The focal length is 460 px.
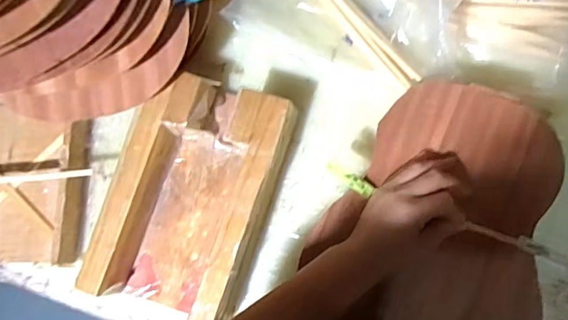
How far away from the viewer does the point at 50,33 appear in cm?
45.2

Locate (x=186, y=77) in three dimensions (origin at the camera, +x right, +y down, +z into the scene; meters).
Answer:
(-0.108, -0.093, 0.554)

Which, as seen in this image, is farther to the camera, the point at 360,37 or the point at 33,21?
the point at 360,37

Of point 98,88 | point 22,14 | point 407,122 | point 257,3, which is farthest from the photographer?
point 257,3

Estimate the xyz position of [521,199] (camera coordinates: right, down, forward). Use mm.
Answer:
(244, 40, 437)

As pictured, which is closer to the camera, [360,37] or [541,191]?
[541,191]

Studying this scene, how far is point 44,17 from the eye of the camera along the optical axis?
416 mm

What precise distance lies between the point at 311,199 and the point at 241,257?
0.357 ft

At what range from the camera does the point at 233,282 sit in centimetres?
52.3

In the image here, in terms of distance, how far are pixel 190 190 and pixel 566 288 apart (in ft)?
1.498

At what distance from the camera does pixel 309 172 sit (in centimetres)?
56.7

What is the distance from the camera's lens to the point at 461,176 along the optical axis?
458 millimetres

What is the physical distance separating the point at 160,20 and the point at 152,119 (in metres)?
0.112

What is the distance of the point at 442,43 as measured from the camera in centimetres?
49.0

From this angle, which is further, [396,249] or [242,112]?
[242,112]

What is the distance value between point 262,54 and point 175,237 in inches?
9.91

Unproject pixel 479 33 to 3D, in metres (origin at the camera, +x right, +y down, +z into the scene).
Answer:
(0.238, -0.153, 0.534)

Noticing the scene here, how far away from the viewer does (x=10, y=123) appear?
2.146 feet

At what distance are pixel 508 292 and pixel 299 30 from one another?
0.395 metres

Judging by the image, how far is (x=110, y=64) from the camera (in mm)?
506

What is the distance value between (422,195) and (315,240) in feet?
0.427

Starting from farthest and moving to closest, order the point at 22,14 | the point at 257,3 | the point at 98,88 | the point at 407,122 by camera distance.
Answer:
the point at 257,3, the point at 98,88, the point at 407,122, the point at 22,14

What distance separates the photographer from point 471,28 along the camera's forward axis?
0.535 m
